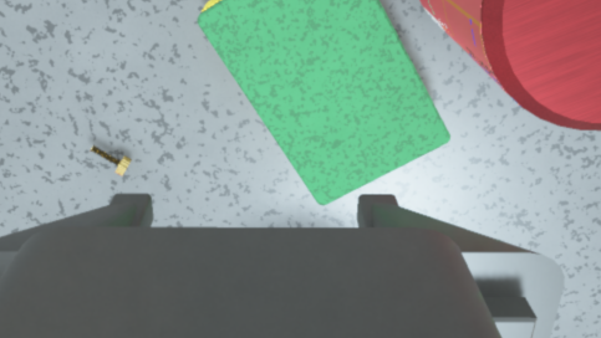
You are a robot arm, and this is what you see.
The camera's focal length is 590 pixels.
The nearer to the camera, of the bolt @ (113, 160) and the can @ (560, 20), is the can.
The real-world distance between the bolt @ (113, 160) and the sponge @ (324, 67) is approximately 11.5 centimeters.
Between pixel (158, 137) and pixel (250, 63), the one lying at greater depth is pixel (158, 137).
